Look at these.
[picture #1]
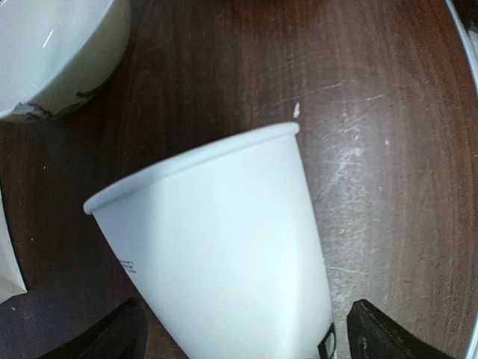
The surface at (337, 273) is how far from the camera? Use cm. 14.1 centimeters
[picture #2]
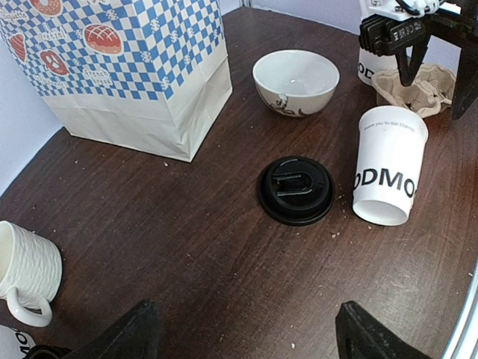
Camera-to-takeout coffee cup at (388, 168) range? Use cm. 21.5 centimeters
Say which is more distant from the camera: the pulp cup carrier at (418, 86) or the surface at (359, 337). the pulp cup carrier at (418, 86)
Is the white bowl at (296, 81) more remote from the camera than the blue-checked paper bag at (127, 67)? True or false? true
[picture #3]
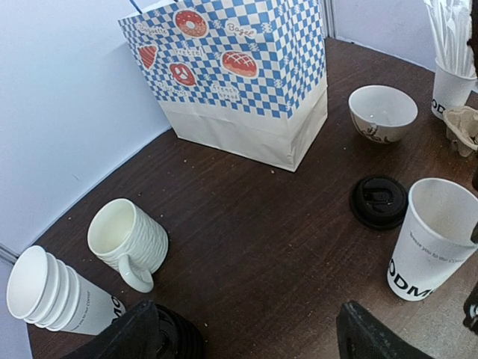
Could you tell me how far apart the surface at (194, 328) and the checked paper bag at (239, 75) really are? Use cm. 31.4 centimeters
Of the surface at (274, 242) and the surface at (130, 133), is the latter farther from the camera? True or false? true
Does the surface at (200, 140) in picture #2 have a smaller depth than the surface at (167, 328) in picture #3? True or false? false
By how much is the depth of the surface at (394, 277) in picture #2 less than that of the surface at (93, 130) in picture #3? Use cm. 25.6 centimeters
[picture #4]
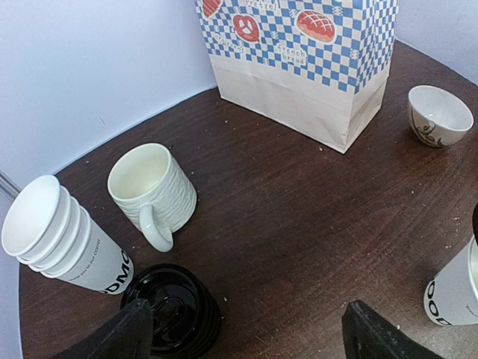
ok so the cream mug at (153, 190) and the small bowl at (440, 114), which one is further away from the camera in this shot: the small bowl
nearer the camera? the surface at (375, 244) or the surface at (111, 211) the surface at (375, 244)
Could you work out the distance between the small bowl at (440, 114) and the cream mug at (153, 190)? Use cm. 46.4 centimeters
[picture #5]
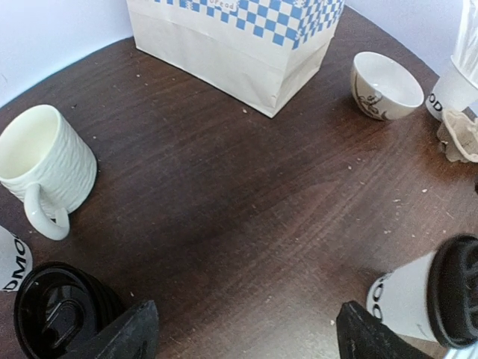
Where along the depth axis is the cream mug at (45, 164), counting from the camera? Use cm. 17.3 centimeters
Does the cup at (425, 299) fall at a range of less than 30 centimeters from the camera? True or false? true
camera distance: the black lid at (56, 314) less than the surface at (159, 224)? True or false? true
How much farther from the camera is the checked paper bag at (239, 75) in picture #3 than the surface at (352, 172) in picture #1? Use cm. 15.8 centimeters
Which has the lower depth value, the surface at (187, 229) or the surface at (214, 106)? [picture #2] the surface at (187, 229)
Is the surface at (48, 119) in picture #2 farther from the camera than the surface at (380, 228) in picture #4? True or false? true
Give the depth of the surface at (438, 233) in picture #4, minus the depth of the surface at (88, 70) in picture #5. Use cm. -8.6 centimeters
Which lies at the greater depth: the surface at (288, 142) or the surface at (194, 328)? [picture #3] the surface at (288, 142)
